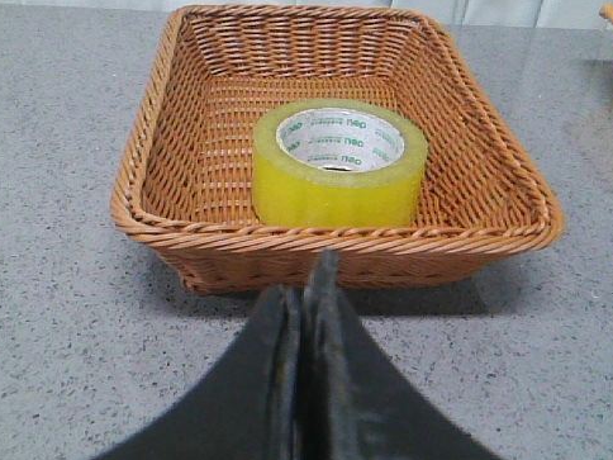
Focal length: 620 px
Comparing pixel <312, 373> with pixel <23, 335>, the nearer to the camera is pixel <312, 373>.
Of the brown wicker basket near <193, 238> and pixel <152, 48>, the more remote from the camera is pixel <152, 48>.
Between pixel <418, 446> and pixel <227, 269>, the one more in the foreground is pixel <418, 446>.
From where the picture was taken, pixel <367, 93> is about 57 cm away.
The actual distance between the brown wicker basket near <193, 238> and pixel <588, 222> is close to 30 cm.
